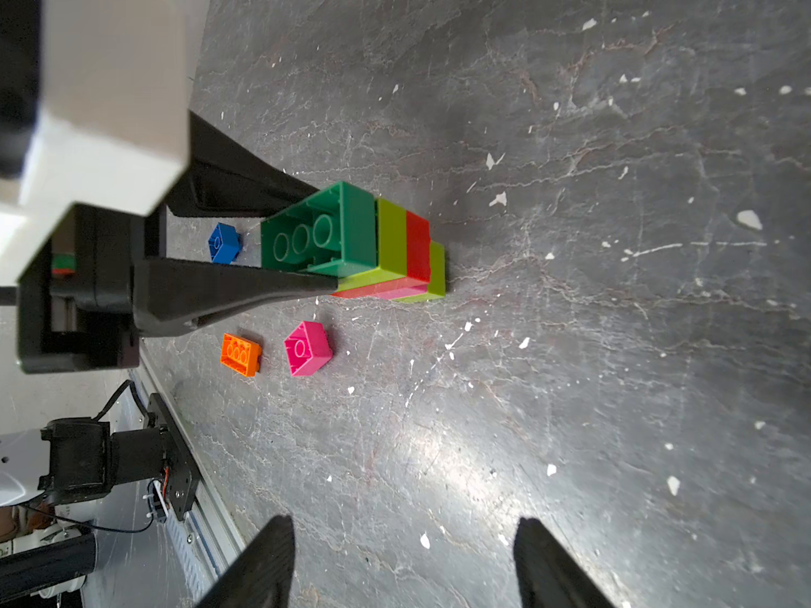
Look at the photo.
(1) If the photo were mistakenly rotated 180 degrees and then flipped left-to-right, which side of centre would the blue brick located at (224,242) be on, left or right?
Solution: left
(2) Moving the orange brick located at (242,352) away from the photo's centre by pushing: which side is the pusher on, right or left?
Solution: right
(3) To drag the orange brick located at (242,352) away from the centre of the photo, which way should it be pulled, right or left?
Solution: left
